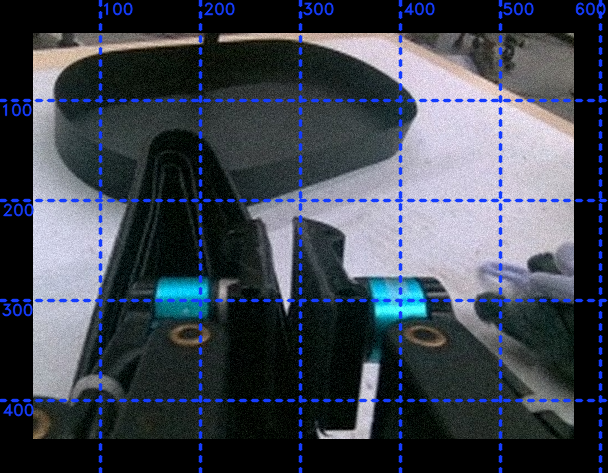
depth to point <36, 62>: 35.0 centimetres.
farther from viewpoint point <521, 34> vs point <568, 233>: Point <521, 34>.
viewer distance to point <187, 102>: 36.9 centimetres.
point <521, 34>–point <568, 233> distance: 413.9 centimetres.
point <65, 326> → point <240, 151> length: 18.7 centimetres.
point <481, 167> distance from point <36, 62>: 37.1 centimetres.
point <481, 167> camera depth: 43.3 centimetres.
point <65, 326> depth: 18.9 centimetres.
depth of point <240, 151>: 33.9 centimetres.
